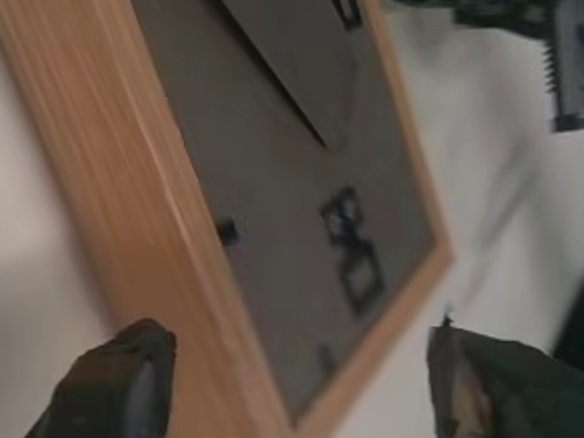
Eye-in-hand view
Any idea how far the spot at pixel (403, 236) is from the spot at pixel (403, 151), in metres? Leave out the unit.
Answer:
0.025
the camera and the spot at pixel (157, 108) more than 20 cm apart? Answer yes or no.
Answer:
No.
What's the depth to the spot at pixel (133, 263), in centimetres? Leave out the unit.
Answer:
14.2
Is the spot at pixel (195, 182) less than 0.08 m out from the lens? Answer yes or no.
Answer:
No.
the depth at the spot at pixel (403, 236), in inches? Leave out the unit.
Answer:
8.6
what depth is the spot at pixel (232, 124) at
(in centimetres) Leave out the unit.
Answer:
15.4
